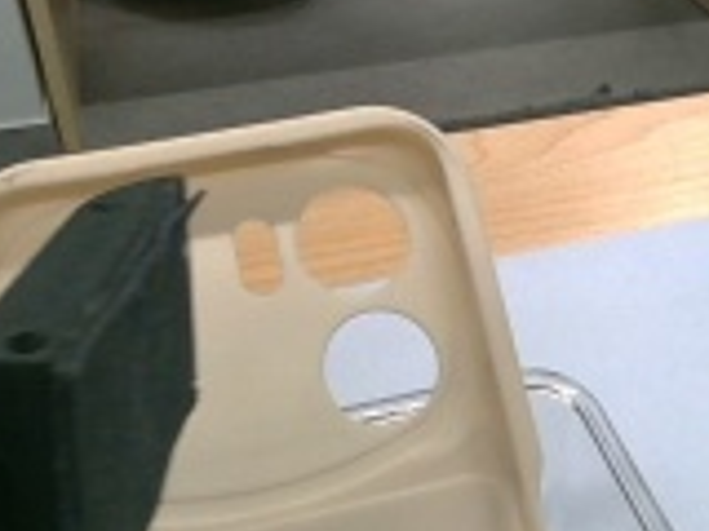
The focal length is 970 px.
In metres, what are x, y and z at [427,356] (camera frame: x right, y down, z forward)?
(0.020, 0.024, 0.264)

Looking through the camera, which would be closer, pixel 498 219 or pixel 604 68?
pixel 498 219

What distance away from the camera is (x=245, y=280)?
15.8 cm

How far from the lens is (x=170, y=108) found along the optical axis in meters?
1.575

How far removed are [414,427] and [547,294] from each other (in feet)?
0.449

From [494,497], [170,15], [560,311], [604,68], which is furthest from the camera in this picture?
[170,15]

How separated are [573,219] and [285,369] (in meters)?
0.210

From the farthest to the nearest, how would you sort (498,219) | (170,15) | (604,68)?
(170,15) > (604,68) > (498,219)

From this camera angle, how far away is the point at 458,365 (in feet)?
0.507

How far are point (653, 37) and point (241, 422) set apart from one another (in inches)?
66.76

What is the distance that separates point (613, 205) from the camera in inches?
13.68

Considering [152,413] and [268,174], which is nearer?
[152,413]

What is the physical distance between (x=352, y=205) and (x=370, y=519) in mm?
191

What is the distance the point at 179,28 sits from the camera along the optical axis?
1770 mm

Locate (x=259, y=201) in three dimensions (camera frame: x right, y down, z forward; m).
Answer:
(-0.016, -0.011, 0.159)

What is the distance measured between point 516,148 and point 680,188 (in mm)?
64

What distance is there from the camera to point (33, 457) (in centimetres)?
7.1

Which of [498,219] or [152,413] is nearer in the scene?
[152,413]

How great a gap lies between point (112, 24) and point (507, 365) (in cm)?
176.7

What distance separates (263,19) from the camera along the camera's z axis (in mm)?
1781

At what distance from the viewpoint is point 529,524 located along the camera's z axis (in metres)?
0.146

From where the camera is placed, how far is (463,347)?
6.10 inches

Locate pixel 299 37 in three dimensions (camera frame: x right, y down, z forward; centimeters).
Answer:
(-10.0, -41.8, 173.1)
